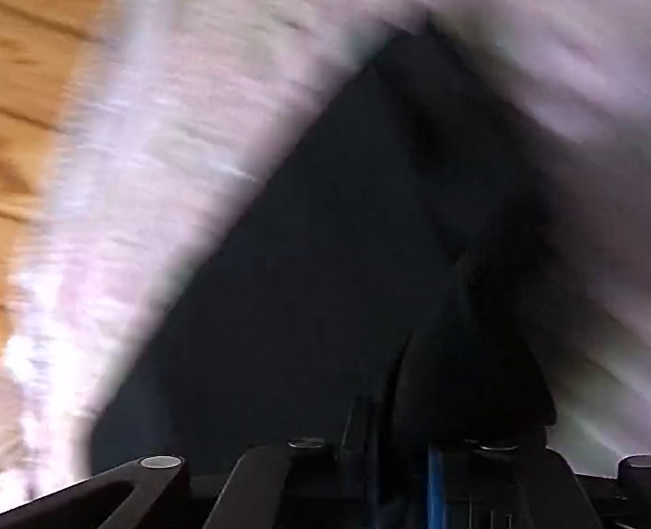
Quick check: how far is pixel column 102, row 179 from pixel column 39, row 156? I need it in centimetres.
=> 6.6
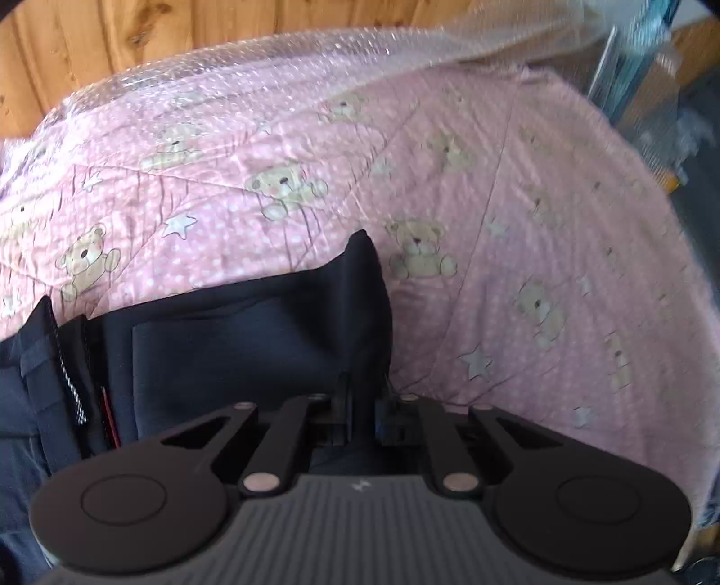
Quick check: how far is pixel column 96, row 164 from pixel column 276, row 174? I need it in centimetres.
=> 18.5
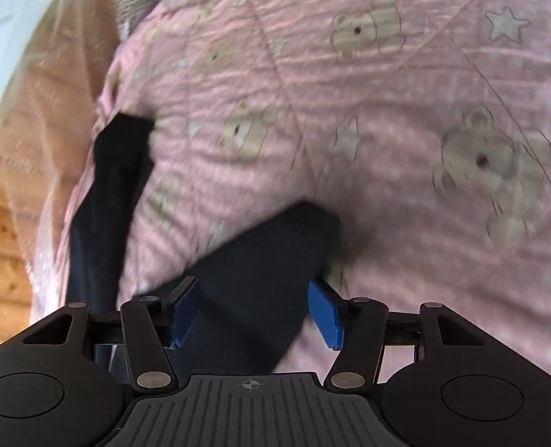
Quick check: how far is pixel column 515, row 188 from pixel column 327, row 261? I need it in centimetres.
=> 10.9
